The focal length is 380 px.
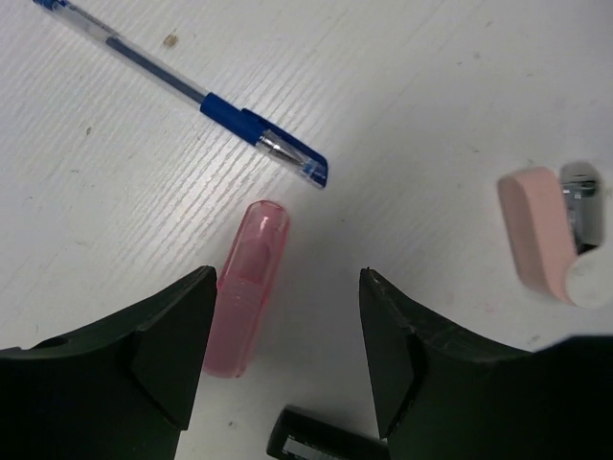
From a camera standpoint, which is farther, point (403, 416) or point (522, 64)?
point (522, 64)

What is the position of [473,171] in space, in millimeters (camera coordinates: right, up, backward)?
(85, 30, -182)

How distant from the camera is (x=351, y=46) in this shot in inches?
6.78

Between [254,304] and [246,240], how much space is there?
0.102 ft

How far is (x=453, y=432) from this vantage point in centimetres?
6.2

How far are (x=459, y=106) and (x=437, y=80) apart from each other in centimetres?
1.6

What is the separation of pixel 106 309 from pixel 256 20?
0.153m

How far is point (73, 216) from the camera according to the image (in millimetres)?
175

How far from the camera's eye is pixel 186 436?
191 mm

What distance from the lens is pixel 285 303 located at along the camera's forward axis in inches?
7.28

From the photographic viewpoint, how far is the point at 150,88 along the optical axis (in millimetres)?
170

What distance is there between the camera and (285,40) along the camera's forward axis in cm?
17.0

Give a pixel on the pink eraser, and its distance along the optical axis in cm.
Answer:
[247,287], 17.8 cm

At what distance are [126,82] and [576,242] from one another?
0.705 feet

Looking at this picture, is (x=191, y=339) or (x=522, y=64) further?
(x=522, y=64)

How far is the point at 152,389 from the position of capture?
8.9 cm

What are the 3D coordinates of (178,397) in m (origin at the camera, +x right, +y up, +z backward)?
(-0.034, -0.047, -0.107)

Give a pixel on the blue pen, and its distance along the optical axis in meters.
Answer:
(192,91), 0.171 meters

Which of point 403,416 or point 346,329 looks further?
point 346,329
